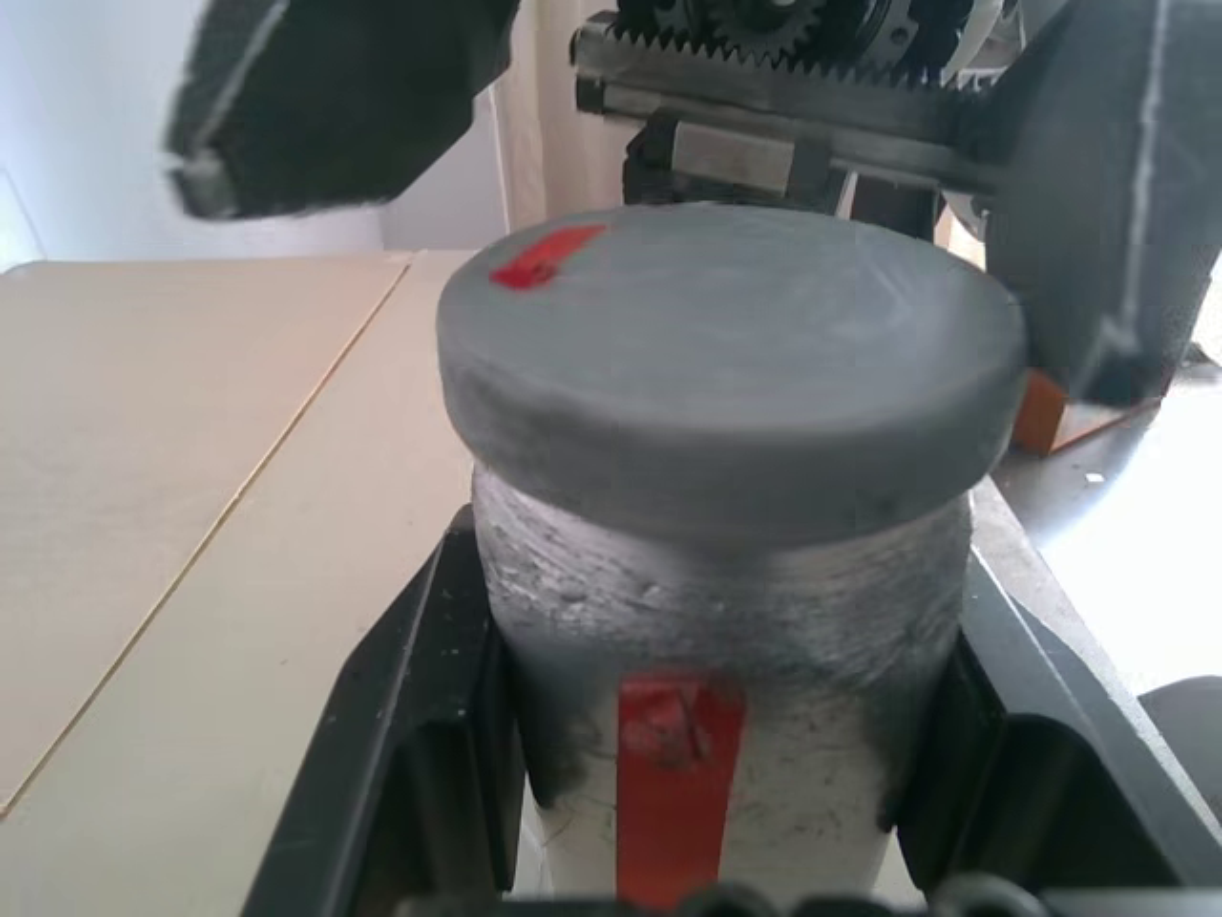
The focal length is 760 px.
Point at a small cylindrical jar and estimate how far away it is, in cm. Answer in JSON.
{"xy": [732, 491], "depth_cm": 5.1}
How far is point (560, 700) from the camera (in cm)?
6.3
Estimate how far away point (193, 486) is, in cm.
40.2
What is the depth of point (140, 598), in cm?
33.0
